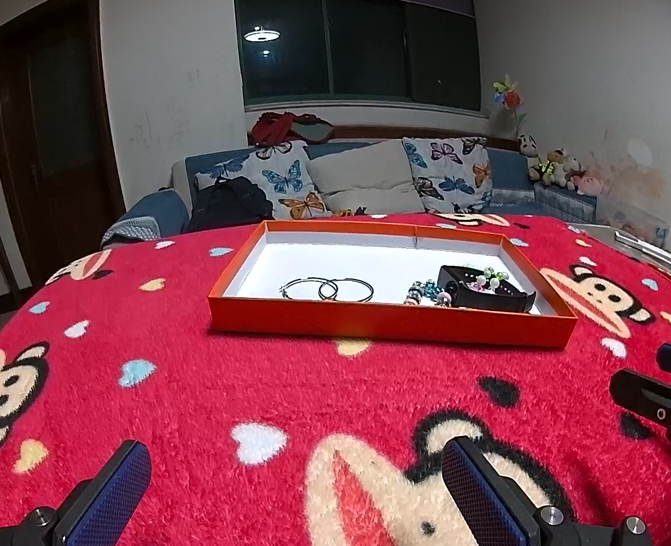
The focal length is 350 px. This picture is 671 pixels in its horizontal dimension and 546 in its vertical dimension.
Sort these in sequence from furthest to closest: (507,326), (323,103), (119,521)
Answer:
(323,103), (507,326), (119,521)

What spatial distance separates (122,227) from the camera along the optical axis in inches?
45.85

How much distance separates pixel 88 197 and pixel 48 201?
32.6 cm

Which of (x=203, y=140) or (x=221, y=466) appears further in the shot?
(x=203, y=140)

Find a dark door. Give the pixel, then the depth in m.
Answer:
[54,169], 1.705 m

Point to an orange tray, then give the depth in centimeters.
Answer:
[386, 330], 25.7 centimeters

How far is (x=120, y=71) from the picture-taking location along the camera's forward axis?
151.9 centimetres

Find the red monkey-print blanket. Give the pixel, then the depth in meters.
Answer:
(237, 398), 0.203 meters

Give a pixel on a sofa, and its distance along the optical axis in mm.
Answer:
(511, 175), 2197 mm

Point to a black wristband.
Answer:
(489, 296)

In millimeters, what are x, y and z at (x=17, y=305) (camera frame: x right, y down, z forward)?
(-2245, 104, 1743)

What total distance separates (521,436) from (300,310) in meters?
0.174

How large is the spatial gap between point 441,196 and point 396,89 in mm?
1347

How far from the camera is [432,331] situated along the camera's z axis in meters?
0.254

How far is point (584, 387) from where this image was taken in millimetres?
210

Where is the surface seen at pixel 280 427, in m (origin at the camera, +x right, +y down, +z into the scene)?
(-0.030, 0.086, 0.183)

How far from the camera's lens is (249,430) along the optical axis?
18.0cm

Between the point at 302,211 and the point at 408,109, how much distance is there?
1523mm

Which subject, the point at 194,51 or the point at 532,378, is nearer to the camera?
the point at 532,378

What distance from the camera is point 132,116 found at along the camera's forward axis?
1.655 metres

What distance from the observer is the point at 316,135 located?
6.444 feet

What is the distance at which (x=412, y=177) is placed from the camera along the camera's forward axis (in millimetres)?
1948

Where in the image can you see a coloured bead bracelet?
[426, 292]
